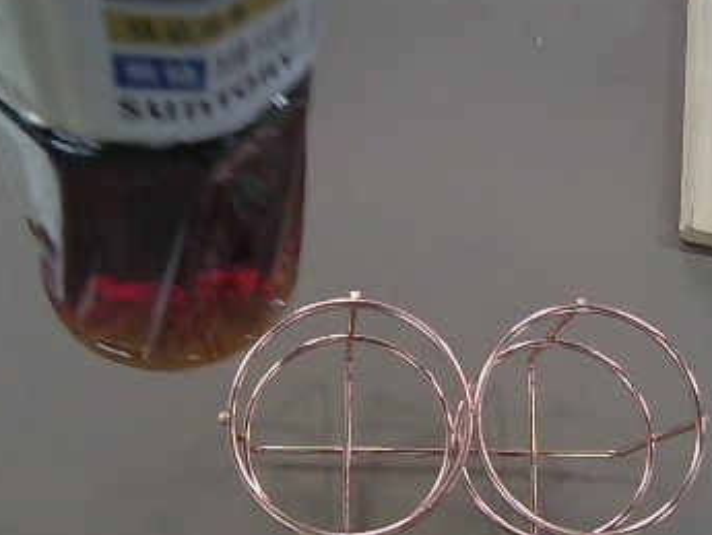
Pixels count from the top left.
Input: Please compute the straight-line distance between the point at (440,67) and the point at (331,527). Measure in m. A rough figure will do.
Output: ~0.26 metres
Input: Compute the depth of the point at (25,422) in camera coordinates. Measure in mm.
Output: Estimated at 455 millimetres.
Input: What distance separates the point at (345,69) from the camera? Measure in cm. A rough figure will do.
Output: Roughly 54 centimetres.
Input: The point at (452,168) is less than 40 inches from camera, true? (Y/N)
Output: Y
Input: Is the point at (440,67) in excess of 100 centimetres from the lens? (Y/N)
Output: N
